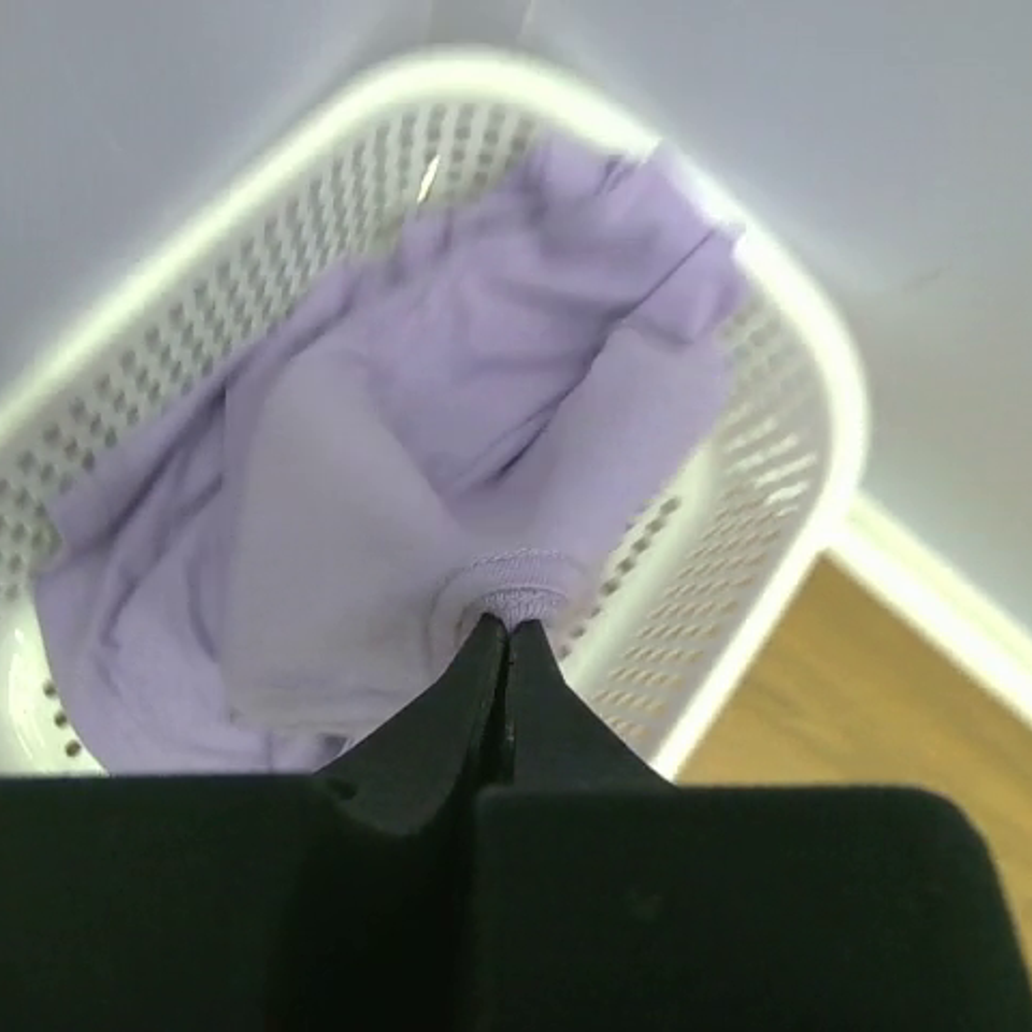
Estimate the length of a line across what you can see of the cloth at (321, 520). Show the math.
True size ≈ 31.7 cm
Endpoints: (58, 686), (732, 263)
Apparent size = √((732 − 58)² + (686 − 263)²) = 796 px
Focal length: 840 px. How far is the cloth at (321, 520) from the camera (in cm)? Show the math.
Depth = focal length × true size / apparent size = 840 × 31.7 / 796 = 33.5 cm
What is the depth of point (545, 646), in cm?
12.7
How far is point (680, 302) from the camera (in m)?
0.355
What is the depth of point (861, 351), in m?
0.343
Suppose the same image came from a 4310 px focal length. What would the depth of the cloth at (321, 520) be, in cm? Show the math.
Depth = focal length × true size / apparent size = 4310 × 31.7 / 796 = 171.6 cm
